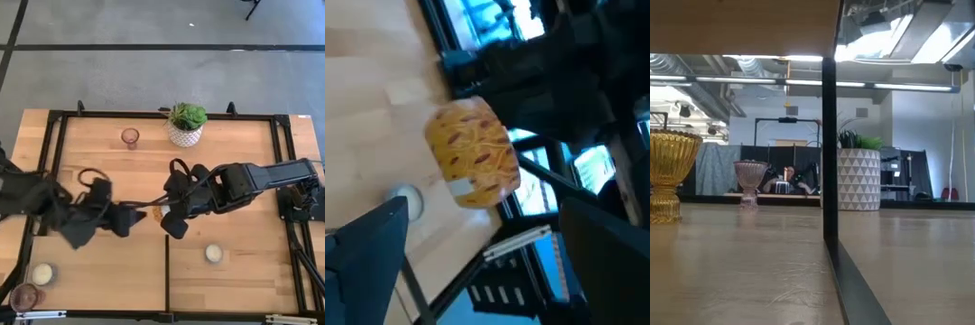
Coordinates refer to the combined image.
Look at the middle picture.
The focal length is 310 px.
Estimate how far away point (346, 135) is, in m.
0.46
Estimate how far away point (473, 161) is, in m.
0.15
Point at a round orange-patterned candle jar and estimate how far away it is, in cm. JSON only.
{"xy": [472, 153], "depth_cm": 15.0}
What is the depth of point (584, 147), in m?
0.18
